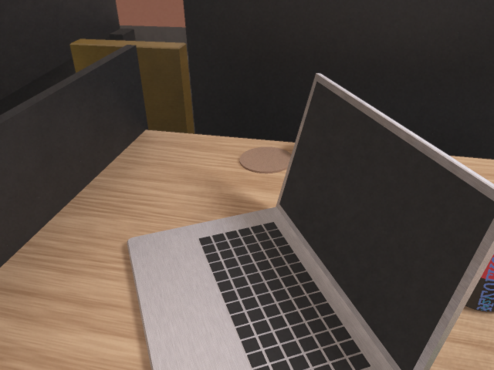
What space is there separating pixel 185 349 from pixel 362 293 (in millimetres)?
198

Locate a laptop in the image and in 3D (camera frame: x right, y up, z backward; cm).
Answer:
(324,256), at (9.6, -8.9, -59.0)

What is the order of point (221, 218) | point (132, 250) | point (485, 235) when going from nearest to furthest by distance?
point (485, 235), point (132, 250), point (221, 218)

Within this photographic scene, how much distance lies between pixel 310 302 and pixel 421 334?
14.2 cm

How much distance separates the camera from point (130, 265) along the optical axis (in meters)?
0.631

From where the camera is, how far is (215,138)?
964 millimetres

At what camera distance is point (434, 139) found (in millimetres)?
1198

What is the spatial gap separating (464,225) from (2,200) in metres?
0.553

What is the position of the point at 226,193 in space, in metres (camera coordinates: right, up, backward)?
(-0.034, -0.013, -0.781)

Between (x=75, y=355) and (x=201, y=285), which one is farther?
(x=201, y=285)

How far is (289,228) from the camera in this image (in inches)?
26.44

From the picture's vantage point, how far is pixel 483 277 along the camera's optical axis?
51.7cm

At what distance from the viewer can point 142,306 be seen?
1.802 feet

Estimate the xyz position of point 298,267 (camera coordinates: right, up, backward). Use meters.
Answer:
(0.065, -0.104, -0.598)

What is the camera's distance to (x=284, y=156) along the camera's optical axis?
2.887 ft

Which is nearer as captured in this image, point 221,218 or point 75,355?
point 75,355

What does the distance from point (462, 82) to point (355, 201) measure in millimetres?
737

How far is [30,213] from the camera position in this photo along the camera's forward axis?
682 mm
